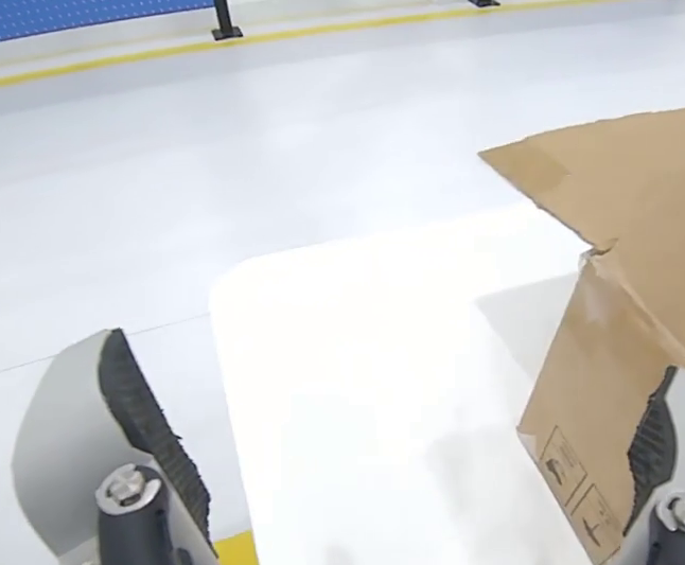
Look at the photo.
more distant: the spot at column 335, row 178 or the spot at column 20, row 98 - The spot at column 20, row 98
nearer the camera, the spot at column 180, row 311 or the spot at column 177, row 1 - The spot at column 180, row 311
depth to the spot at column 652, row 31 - 2.7m
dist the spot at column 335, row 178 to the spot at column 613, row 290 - 1.6m
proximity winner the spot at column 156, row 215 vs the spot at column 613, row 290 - The spot at column 613, row 290
